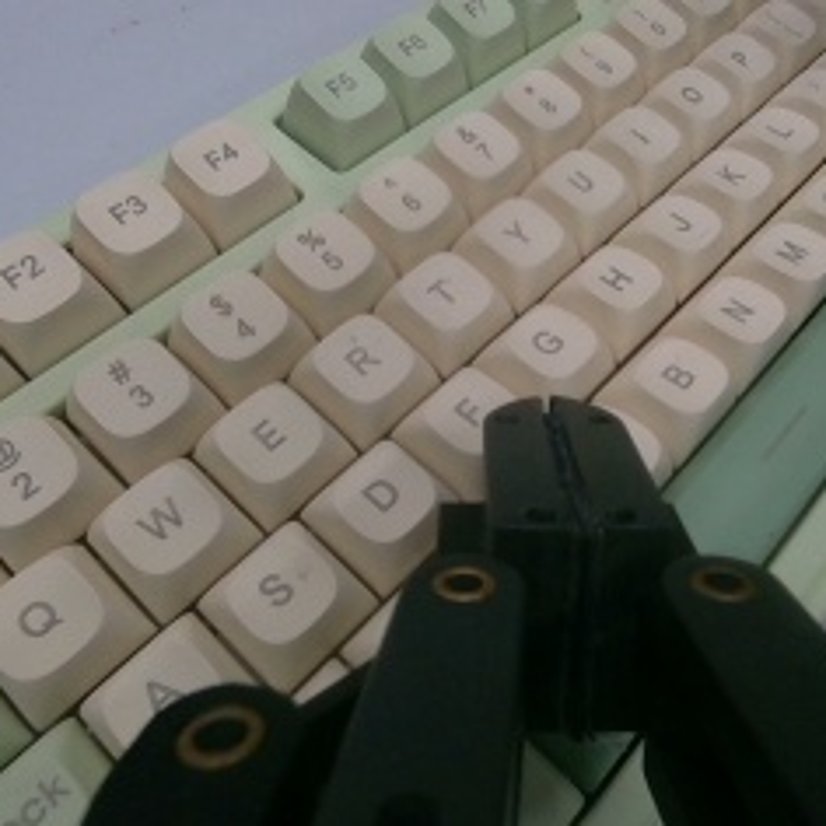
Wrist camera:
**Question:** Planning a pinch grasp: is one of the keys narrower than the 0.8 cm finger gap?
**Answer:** No.

